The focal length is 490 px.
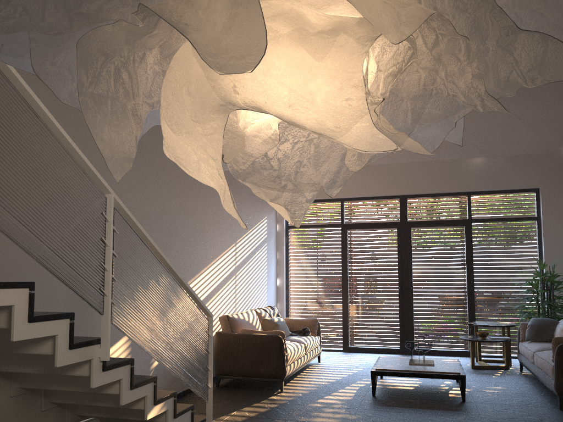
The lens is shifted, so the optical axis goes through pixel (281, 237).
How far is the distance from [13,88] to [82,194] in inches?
25.5

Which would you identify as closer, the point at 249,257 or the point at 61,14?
the point at 61,14

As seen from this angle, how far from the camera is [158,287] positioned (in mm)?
3448

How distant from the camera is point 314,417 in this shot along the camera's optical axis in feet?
15.8

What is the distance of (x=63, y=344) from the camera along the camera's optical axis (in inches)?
103

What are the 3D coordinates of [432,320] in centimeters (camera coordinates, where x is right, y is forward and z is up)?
(272, 878, -149)

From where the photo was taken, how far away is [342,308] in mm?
9185

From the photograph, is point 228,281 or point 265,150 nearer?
point 265,150

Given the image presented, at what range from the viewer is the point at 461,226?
8.77 metres

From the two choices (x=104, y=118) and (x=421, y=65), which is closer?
(x=104, y=118)

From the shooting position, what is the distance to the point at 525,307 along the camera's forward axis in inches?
297

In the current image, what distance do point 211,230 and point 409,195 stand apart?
13.6 feet

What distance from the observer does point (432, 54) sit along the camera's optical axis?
83 cm

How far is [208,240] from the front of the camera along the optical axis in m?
6.51

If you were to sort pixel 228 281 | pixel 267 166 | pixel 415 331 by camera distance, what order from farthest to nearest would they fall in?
pixel 415 331 → pixel 228 281 → pixel 267 166

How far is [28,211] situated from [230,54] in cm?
211

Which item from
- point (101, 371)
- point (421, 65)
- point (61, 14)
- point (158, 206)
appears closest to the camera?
point (61, 14)

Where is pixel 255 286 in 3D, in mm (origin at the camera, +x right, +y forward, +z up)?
(-435, 8275, -830)

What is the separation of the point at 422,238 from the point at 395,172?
1.32 metres

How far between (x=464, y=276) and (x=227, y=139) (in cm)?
854

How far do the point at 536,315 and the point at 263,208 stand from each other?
5060mm

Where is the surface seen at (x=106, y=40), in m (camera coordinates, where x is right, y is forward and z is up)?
(-0.26, 0.74, 0.30)

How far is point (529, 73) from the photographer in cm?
66
